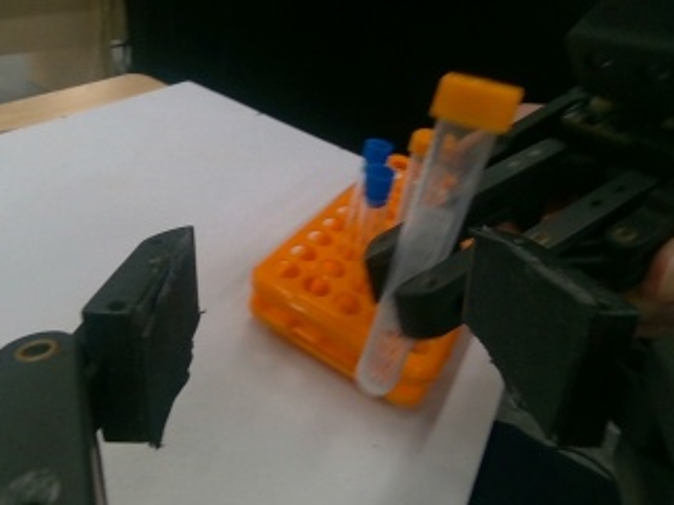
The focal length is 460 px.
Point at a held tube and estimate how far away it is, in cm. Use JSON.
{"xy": [430, 221], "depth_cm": 13.9}
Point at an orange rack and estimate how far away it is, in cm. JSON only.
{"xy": [314, 285], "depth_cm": 29.2}
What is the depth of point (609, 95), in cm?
16.5
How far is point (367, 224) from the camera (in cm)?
25.8
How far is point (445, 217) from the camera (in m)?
0.14
